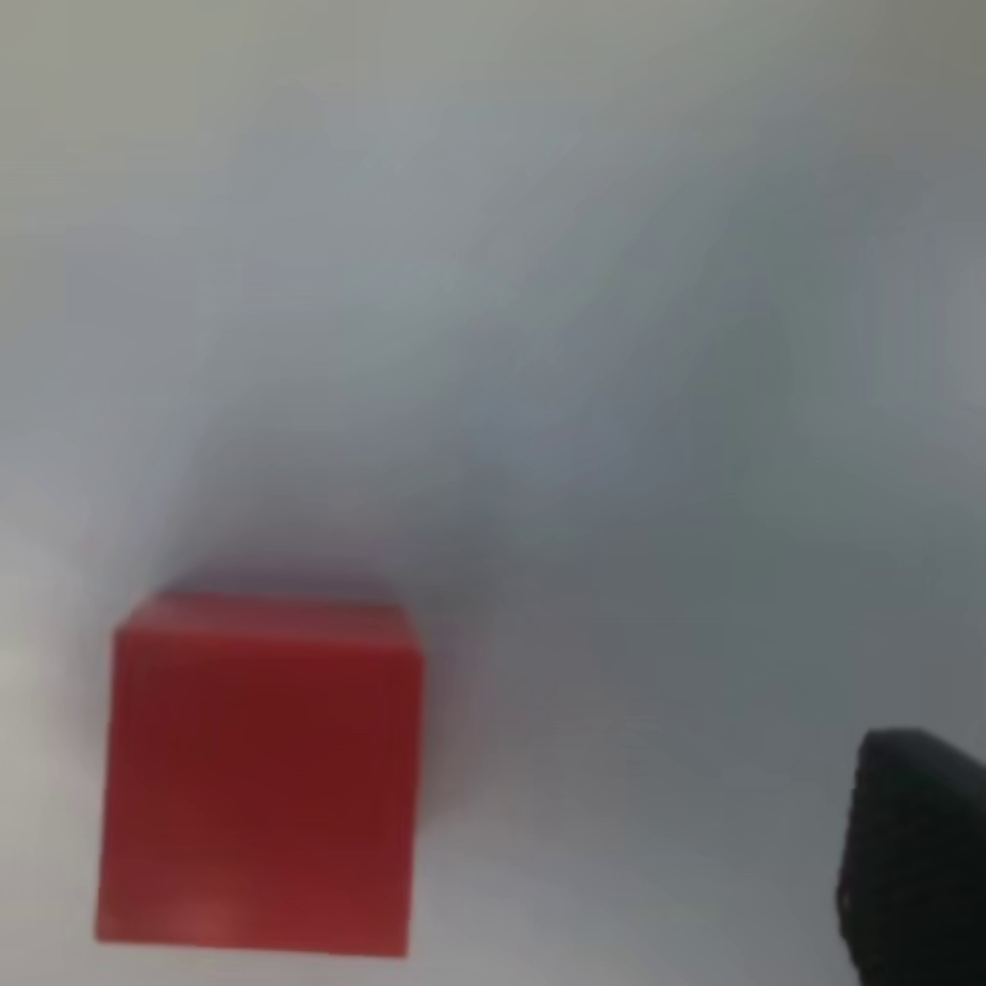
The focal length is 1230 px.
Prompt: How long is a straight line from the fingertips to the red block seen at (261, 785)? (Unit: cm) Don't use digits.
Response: four centimetres

